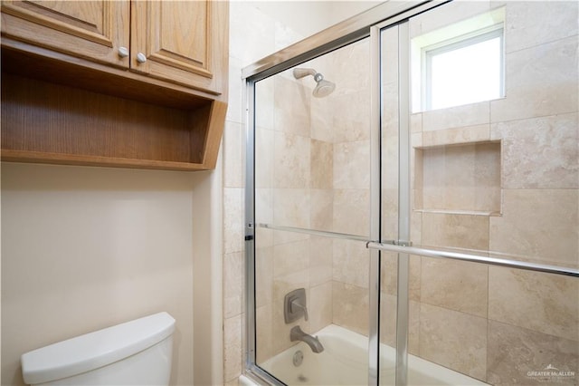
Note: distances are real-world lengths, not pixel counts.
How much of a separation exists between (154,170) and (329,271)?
90 centimetres

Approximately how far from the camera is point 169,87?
91 centimetres

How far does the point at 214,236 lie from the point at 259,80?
0.71m

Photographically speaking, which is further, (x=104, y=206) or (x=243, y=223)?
(x=243, y=223)

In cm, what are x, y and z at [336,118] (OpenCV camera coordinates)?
(21, -33, 123)

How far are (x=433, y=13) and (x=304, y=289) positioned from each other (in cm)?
119

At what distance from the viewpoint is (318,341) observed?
135 centimetres

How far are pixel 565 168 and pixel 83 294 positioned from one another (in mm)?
1716

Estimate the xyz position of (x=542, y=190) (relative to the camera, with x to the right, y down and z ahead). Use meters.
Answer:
(0.92, -0.01, 1.01)

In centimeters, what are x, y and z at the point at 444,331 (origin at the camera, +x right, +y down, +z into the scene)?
(71, 63, 128)

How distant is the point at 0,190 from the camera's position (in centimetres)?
80

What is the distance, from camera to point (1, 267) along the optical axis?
0.82 metres

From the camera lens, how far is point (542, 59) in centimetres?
103

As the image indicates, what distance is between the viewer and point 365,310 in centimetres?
112

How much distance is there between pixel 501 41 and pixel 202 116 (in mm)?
1227

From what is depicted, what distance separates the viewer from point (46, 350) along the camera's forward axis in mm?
828

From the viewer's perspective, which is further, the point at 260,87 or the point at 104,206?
the point at 260,87

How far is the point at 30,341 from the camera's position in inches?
33.7

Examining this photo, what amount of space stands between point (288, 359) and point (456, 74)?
4.76 feet

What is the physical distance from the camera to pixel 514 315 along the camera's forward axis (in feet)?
3.72

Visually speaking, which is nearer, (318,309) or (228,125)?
(228,125)

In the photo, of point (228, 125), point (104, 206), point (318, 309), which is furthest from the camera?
point (318, 309)

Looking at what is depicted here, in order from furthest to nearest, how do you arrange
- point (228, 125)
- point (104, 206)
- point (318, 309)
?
point (318, 309)
point (228, 125)
point (104, 206)
